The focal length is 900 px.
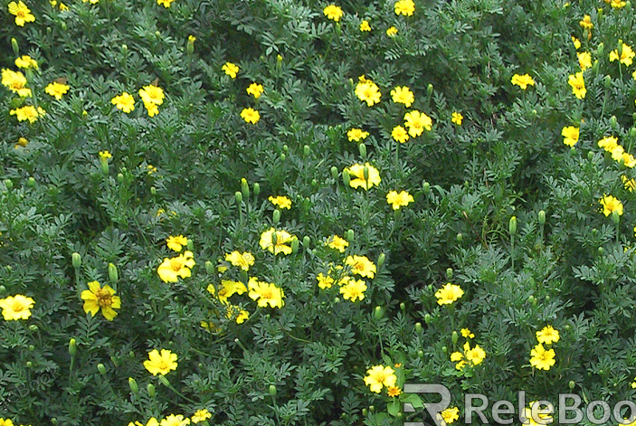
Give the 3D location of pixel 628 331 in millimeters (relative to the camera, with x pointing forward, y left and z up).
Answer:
(3025, -1045, -399)

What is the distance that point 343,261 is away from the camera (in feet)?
9.77

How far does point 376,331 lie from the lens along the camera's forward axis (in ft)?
9.75

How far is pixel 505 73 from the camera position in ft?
12.8

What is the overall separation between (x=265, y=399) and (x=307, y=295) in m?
0.36

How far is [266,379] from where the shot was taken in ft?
9.09

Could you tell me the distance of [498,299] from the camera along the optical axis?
2901 millimetres

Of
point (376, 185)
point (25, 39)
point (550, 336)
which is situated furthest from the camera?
point (25, 39)

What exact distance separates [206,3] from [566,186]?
1749 mm

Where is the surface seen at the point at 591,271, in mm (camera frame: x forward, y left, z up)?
(2987, -909, -196)

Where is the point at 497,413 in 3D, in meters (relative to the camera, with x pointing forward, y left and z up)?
(2.86, -0.57, -0.64)

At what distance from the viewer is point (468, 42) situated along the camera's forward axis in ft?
12.7

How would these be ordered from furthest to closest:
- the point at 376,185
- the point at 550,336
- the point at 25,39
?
1. the point at 25,39
2. the point at 376,185
3. the point at 550,336

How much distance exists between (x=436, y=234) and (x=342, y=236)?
13.6 inches

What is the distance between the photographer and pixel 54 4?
3.85 metres

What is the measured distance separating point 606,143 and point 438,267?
814mm

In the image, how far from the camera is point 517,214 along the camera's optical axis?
3.42 meters

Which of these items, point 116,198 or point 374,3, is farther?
point 374,3

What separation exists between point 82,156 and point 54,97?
0.36 metres

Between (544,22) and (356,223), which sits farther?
(544,22)

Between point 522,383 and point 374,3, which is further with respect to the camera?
point 374,3

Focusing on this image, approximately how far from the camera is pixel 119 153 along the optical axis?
329 cm

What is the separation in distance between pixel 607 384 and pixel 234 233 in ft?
4.27
